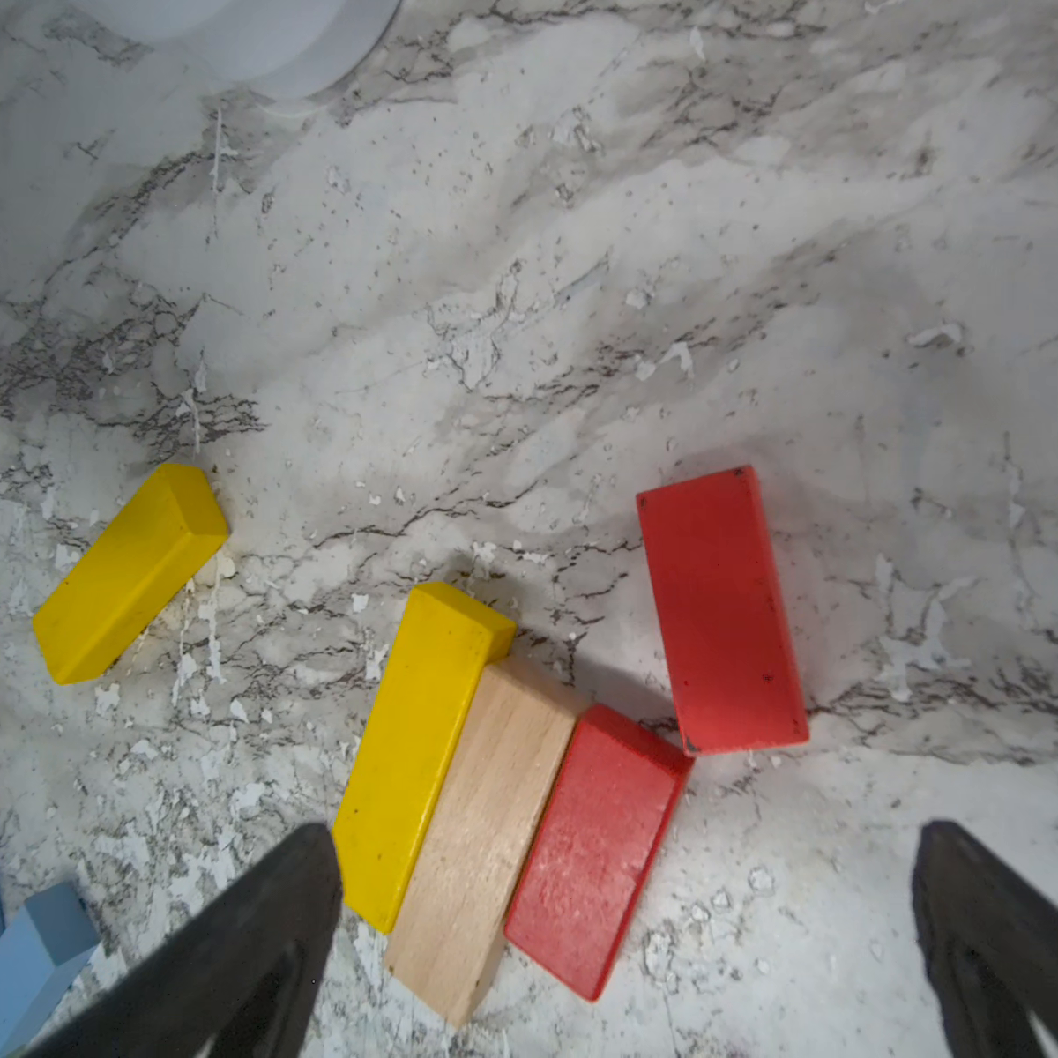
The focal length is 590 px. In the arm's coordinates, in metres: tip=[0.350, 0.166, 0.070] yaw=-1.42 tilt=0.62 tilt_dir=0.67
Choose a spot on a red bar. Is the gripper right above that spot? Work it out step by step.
Red bar: at (738, 692)
Going straight down, the gripper lands at: (684, 762)
Gap right in the picture ≈ 0.014 m
Gap up in the picture ≈ 0.017 m
Picture right, in the arm's axes = (cos(yaw), sin(yaw)) = (cos(-1.42), sin(-1.42)) = (0.150, -0.989)
Picture up, in the arm's axes = (-sin(yaw), cos(yaw)) = (0.989, 0.150)
Move = gap right * picture right + gap up * picture up = 0.014 * (0.150, -0.989) + 0.017 * (0.989, 0.150) = (0.019, -0.011) m
Goal = tip + move = (0.350, 0.166) + (0.019, -0.011) = (0.369, 0.155) m
Distance to move = sqrt(0.019^2 + (-0.011)^2) = 0.022 m
Lined up (within 0.02 m)? 0.022 >= 0.02, so no
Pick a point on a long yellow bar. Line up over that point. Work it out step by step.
Long yellow bar: at (456, 637)
Going straight down, the gripper lands at: (684, 762)
Gap right in the picture ≈ -0.065 m
Gap up in the picture ≈ 0.026 m
Picture right, in the arm's axes = (cos(yaw), sin(yaw)) = (cos(-1.42), sin(-1.42)) = (0.150, -0.989)
Picture up, in the arm's axes = (-sin(yaw), cos(yaw)) = (0.989, 0.150)
Move = gap right * picture right + gap up * picture up = -0.065 * (0.150, -0.989) + 0.026 * (0.989, 0.150) = (0.016, 0.068) m
Goal = tip + move = (0.350, 0.166) + (0.016, 0.068) = (0.366, 0.234) m
Distance to move = sqrt(0.016^2 + 0.068^2) = 0.070 m
Lined up before moving (within 0.02 m)? 0.070 >= 0.02, so no
